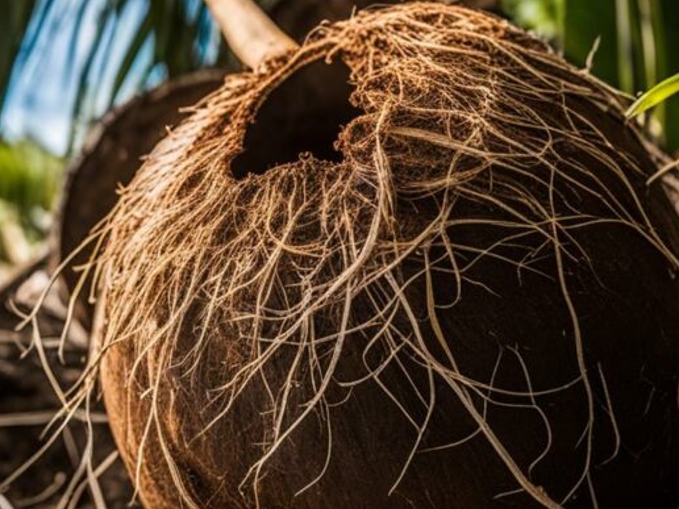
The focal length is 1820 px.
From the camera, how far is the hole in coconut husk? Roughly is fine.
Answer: 43 cm.
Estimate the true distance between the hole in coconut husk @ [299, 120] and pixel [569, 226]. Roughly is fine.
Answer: 10 cm or so.
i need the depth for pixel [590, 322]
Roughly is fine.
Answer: It's roughly 34 cm from the lens.
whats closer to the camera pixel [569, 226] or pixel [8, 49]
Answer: Pixel [569, 226] is closer.
